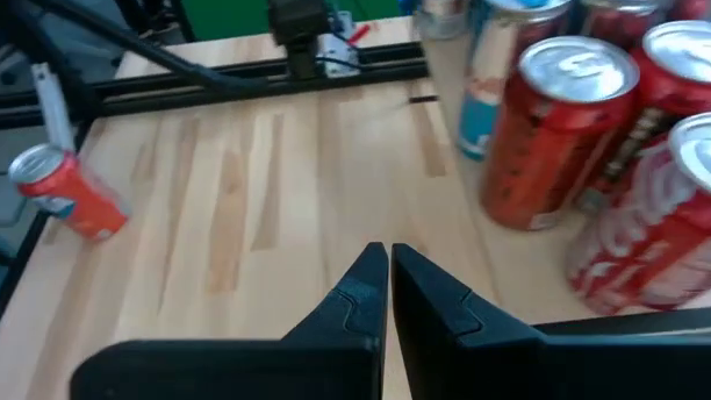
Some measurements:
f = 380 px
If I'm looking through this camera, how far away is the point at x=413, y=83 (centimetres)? It's roughly 60.3 cm from the lens.
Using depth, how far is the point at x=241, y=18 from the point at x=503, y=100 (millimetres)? I get 1524 mm.
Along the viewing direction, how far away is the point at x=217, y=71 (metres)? Depth: 0.624 m.
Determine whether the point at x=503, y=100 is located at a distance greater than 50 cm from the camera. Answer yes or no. no
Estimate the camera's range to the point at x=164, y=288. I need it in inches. The point at x=164, y=288 sits about 17.3 in away.
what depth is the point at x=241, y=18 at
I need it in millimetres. About 1479 mm from the camera.
